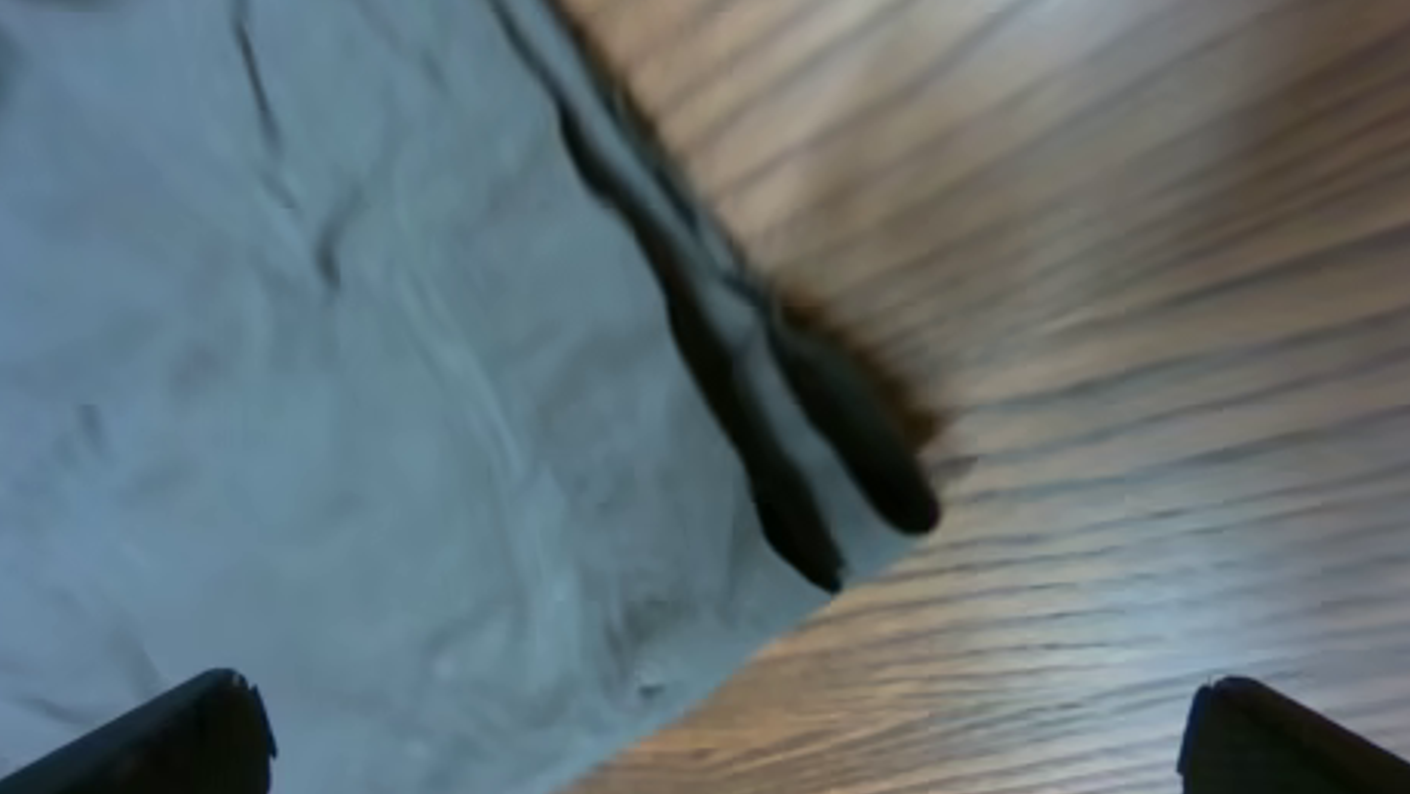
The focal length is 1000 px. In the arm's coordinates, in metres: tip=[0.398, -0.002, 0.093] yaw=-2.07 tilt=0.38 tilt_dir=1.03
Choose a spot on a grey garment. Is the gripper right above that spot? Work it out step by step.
Grey garment: at (259, 308)
Where the gripper would land: (934, 349)
Offset right in the picture ≈ -0.159 m
Offset up in the picture ≈ -0.013 m (measured in the arm's xy plane; from this camera angle, the point appears above the landing spot)
Picture right, in the arm's axes = (cos(yaw), sin(yaw)) = (cos(-2.07), sin(-2.07)) = (-0.479, -0.878)
Picture up, in the arm's axes = (-sin(yaw), cos(yaw)) = (0.878, -0.479)
Move = offset right × picture right + offset up × picture up = -0.159 × (-0.479, -0.878) + (-0.013) × (0.878, -0.479) = (0.065, 0.146) m
Target = tip + move = (0.398, -0.002) + (0.065, 0.146) = (0.463, 0.144) m
Length of the move = √(0.065² + 0.146²) = 0.160 m
Lined up (within 0.02 m)? 0.160 ≥ 0.02, so no
